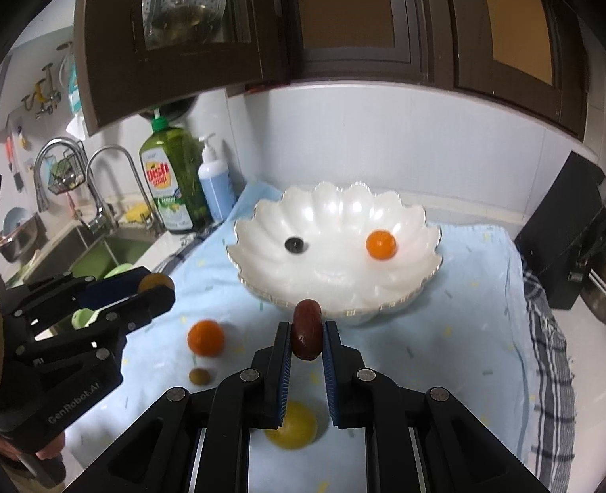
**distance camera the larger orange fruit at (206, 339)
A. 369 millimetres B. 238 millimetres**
B

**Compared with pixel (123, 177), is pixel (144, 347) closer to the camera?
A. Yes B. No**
A

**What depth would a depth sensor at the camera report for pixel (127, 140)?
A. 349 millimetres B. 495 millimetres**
B

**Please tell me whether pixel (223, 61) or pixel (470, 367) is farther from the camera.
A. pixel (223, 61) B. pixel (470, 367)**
A

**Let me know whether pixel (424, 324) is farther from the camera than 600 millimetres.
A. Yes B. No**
B

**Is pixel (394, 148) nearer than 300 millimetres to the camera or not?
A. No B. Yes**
A

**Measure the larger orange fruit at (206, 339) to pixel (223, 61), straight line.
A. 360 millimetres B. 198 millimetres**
A

